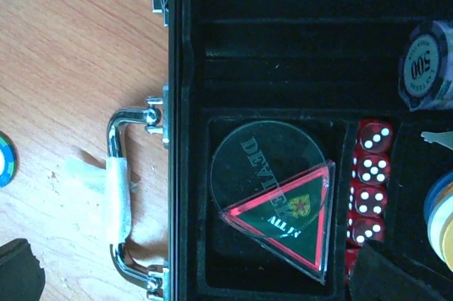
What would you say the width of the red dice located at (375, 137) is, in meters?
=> I'd say 0.016 meters.
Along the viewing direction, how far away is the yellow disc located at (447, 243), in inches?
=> It's about 6.3 inches away.
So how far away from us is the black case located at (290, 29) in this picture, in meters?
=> 0.167 meters or so.
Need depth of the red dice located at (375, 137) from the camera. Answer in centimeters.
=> It's about 16.2 centimeters away.
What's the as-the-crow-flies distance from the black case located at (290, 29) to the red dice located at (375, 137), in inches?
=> roughly 2.7 inches
